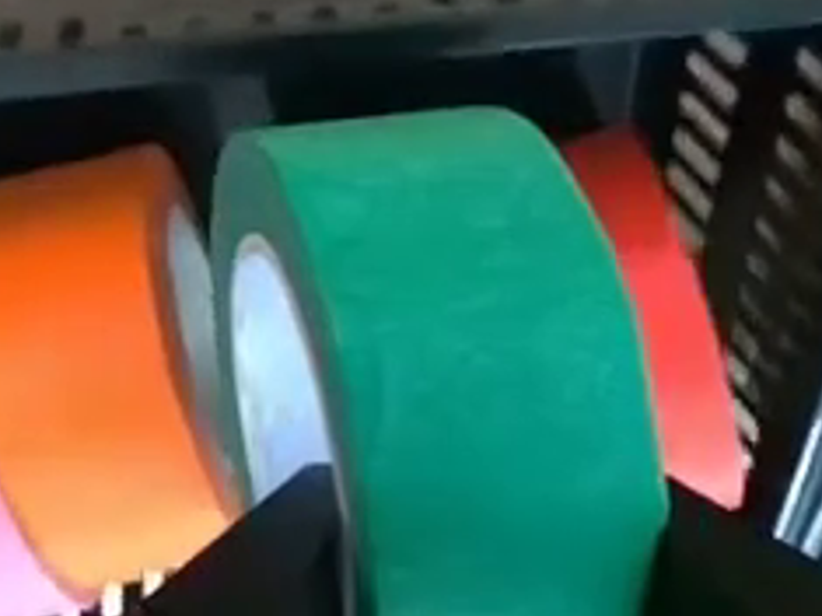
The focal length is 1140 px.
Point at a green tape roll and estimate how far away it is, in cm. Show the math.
Position in the image: (452, 414)
Edge pixels: (337, 452), (648, 381)
Size in pixels = √((648 - 337)² + (452 - 381)²) = 319 px
Real size ≈ 2.5 cm
Distance = focal length × real size / size in pixels = 1140 × 2.5 / 319 = 8.9 cm
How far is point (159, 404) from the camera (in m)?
0.135
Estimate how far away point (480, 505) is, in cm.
8.6
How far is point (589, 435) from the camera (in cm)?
8.8
